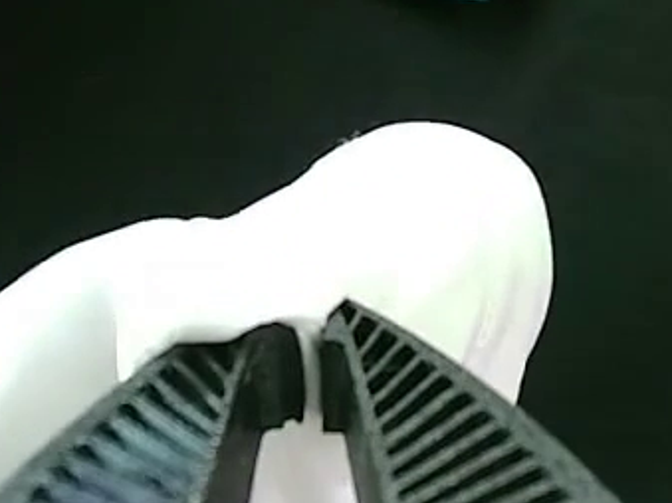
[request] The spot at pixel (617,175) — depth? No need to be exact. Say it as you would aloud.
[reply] Thirty-two centimetres.
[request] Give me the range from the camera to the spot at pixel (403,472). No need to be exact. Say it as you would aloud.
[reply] Nine centimetres.
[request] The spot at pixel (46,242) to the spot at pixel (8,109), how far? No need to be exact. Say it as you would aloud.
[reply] Seven centimetres.
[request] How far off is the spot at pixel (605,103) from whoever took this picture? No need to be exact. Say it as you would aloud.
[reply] Thirty-three centimetres.
